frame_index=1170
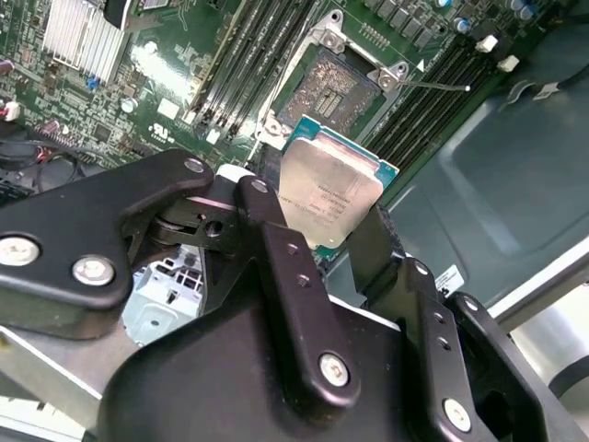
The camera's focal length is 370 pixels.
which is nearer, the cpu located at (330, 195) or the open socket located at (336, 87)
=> The cpu.
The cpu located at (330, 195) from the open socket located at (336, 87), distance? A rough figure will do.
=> 13 centimetres.
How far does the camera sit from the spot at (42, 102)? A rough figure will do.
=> 27 centimetres.
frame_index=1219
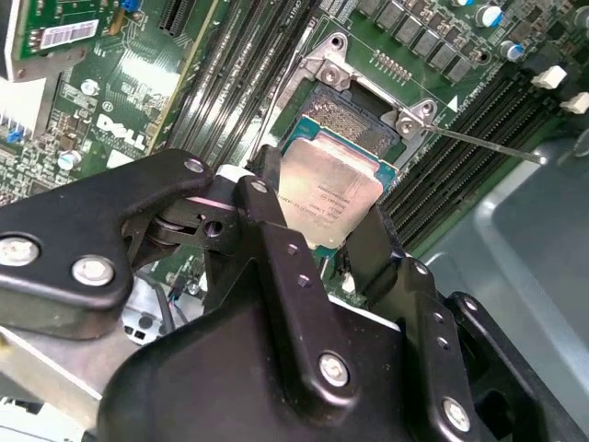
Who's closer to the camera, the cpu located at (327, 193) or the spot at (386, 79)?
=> The cpu located at (327, 193).
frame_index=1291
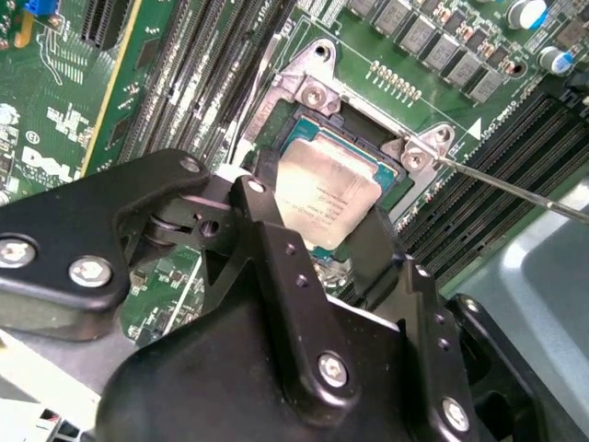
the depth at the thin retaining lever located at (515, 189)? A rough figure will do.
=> 11 centimetres.
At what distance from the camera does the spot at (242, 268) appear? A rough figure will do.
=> 9 centimetres.
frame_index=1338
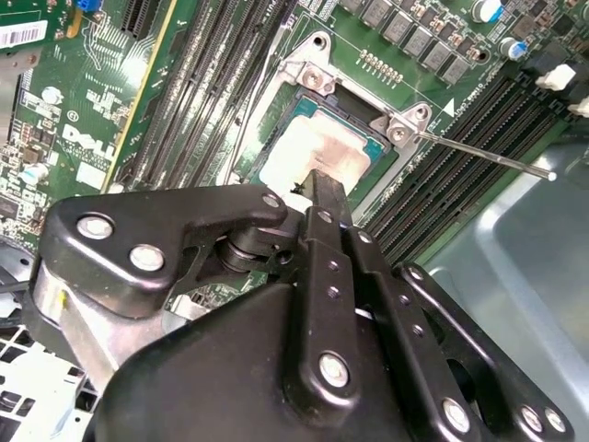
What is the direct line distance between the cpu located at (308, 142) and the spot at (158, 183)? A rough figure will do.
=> 8 centimetres.
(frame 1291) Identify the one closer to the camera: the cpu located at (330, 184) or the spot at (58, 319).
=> The spot at (58, 319).
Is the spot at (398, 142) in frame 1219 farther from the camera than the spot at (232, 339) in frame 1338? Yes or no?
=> Yes.
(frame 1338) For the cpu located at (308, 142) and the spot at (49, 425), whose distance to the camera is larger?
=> The spot at (49, 425).
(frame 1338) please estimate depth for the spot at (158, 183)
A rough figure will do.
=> 19 centimetres.
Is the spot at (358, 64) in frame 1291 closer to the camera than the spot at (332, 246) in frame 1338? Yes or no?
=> No.
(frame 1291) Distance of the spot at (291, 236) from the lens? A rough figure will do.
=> 9 centimetres.
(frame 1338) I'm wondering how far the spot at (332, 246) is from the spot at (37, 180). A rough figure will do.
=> 16 centimetres.
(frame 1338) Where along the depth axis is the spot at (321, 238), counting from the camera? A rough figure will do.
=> 11 centimetres.
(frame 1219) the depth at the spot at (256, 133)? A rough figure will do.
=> 19 centimetres.
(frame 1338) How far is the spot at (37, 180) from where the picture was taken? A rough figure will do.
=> 18 centimetres.
